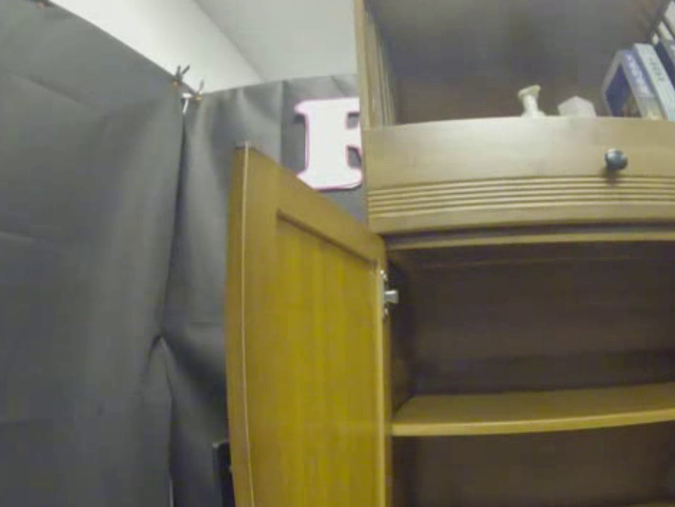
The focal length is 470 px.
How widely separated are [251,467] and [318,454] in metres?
0.10

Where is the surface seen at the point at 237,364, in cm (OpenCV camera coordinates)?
(-5.5, 6.7, 23.6)

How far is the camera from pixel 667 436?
649 millimetres

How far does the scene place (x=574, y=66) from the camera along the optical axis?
895mm

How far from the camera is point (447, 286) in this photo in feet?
2.56

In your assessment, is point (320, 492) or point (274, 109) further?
point (274, 109)

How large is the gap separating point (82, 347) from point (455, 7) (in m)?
1.16

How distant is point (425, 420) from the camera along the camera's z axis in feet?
1.59

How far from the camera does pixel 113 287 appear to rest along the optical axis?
40.20 inches

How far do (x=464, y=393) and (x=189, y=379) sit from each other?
0.72 meters

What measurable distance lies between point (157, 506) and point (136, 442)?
19.4 cm

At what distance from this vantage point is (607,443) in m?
0.67

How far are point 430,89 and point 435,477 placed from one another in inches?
37.25

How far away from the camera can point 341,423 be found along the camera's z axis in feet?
1.19

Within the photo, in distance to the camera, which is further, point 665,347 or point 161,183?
point 161,183

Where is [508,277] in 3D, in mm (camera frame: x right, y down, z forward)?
(301, 42, 764)

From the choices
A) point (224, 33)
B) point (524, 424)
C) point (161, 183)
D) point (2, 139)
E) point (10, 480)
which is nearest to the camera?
point (524, 424)

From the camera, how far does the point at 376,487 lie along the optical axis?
0.42m

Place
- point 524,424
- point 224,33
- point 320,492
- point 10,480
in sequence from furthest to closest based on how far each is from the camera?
point 224,33 > point 10,480 > point 524,424 > point 320,492

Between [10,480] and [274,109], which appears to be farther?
[274,109]

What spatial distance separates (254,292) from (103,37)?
1.43 m

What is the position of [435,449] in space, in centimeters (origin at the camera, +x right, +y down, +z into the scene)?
(17.9, 39.4, 73.4)

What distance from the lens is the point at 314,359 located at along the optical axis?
33.1cm
